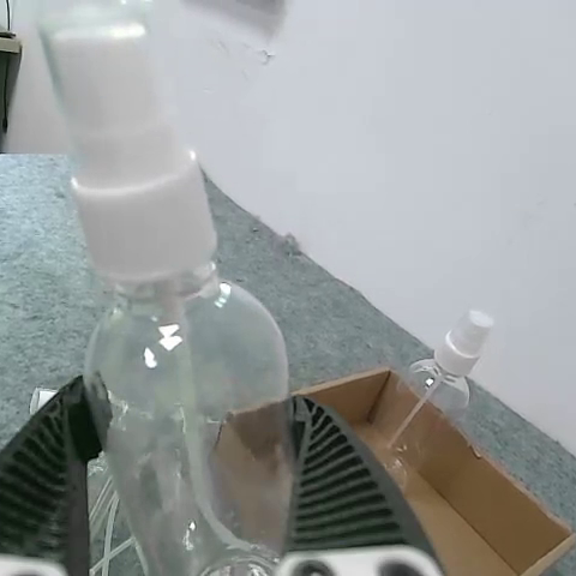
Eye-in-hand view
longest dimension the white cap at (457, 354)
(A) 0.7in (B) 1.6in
B
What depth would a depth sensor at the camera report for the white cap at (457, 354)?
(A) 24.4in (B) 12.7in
B
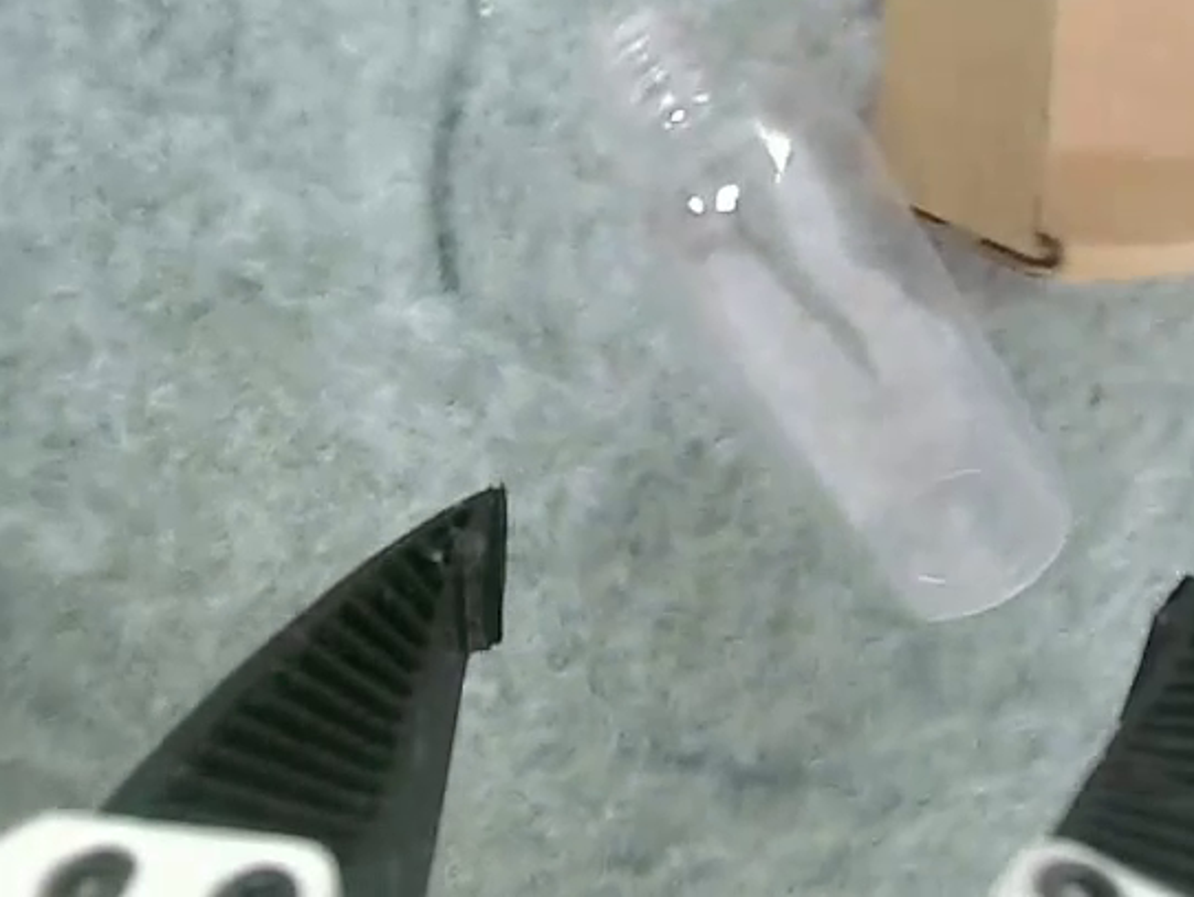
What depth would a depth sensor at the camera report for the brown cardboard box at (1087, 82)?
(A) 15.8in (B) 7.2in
B
